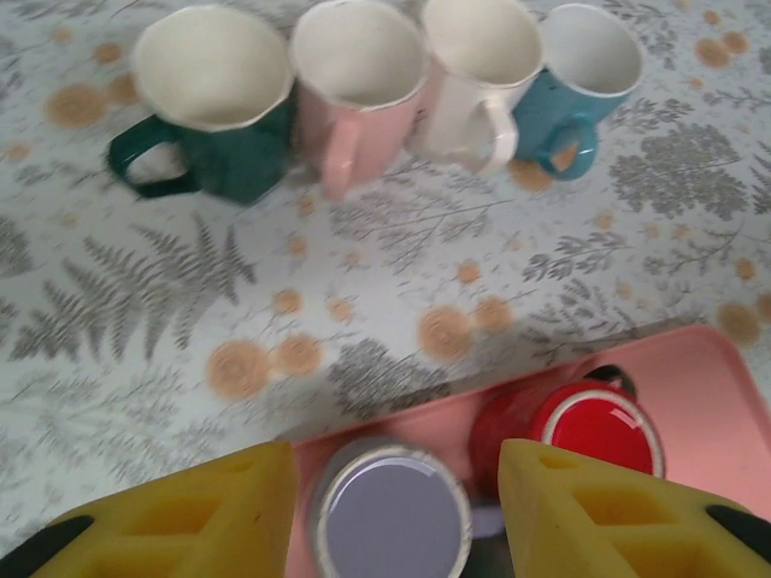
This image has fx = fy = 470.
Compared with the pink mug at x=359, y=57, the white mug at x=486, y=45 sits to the right in the photo.
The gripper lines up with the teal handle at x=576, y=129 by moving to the right.
